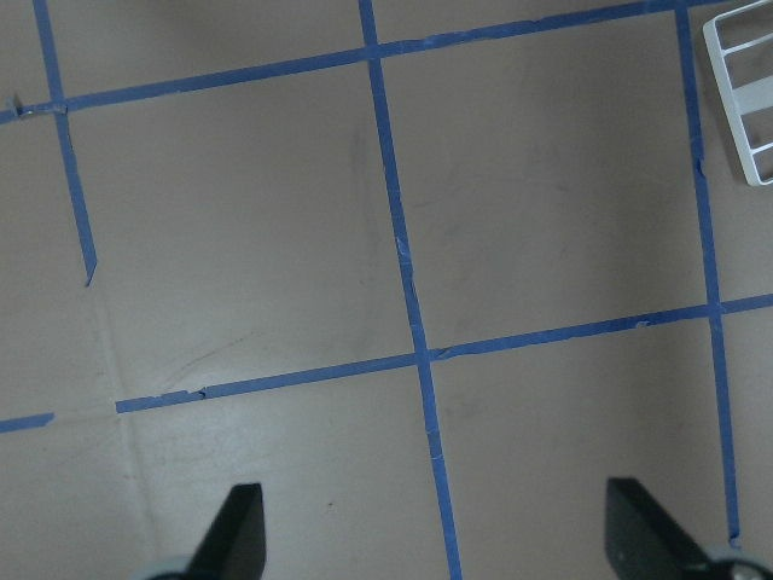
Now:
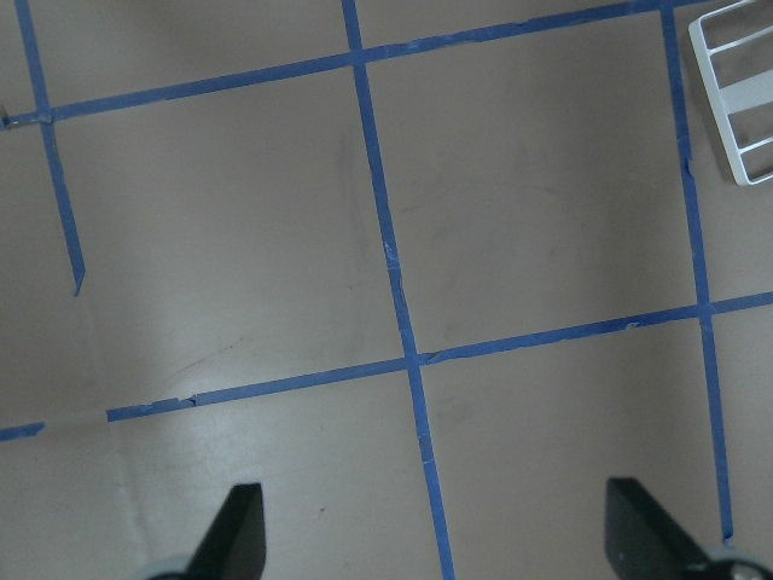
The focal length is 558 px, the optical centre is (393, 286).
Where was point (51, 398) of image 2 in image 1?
[60, 388]
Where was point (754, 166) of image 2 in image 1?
[766, 166]
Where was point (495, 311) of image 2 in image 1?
[506, 308]
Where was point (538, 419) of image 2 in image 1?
[546, 417]
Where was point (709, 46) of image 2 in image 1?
[723, 46]
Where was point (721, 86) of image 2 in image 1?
[734, 86]
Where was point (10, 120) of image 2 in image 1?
[23, 110]
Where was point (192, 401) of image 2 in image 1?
[202, 394]
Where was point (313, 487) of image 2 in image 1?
[321, 481]
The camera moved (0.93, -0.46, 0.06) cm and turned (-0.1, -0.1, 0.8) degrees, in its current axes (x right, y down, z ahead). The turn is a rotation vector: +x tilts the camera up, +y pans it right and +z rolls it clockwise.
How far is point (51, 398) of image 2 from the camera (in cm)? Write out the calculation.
Match in image 1: (60, 388)
Lens distortion: small
Without the rotation = (60, 388) rotated by (0.1, 0.1, -0.8) degrees = (63, 392)
Shift in x = 63 − 51 = 12 px
Pixels from centre = 63 − 393 = -330 px
Depth = (focal length × move right − pixels from centre × move ahead) / shift = (558 × 0.93 − (-330) × 0.06) / 12 = (518.94 − (-19.8)) / 12 = 538.74 / 12 = 44.9 cm
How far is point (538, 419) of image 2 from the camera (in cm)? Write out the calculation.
Match in image 1: (546, 417)
Lens distortion: small
Without the rotation = (546, 417) rotated by (0.1, 0.1, -0.8) degrees = (549, 414)
Shift in x = 549 − 538 = 11 px
Pixels from centre = 549 − 393 = 156 px
Depth = (focal length × move right − pixels from centre × move ahead) / shift = (558 × 0.93 − 156 × 0.06) / 11 = (518.94 − 9.36) / 11 = 509.58 / 11 = 46.3 cm
